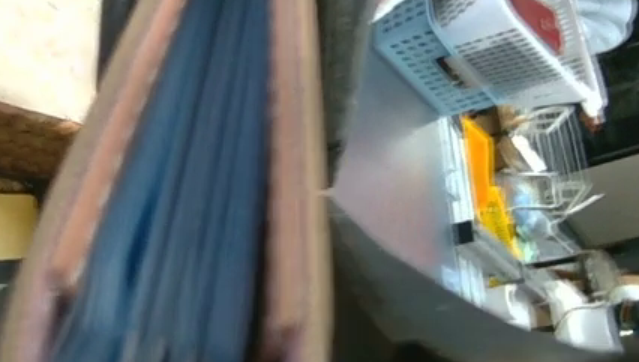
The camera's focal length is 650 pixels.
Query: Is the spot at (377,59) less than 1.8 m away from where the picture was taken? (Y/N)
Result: Y
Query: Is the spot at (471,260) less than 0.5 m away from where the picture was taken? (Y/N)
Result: N
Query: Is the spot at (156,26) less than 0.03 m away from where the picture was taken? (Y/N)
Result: N
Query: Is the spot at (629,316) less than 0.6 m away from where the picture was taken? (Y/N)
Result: N
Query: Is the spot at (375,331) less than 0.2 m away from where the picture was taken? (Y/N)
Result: Y
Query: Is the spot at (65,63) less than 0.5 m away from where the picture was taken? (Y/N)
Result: Y
